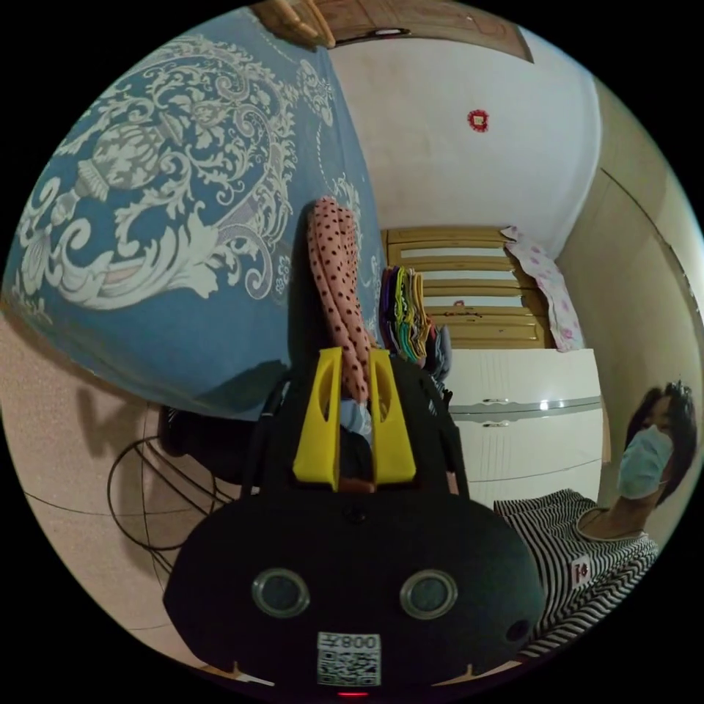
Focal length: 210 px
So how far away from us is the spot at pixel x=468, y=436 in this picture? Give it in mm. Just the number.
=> 1544
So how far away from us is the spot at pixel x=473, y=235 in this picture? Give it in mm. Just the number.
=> 2299
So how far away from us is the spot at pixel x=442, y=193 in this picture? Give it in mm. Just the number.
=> 2014
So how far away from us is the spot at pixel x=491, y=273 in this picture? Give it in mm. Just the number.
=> 2080
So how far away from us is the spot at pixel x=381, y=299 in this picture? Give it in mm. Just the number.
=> 1029
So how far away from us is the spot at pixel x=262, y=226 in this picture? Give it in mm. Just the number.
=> 211
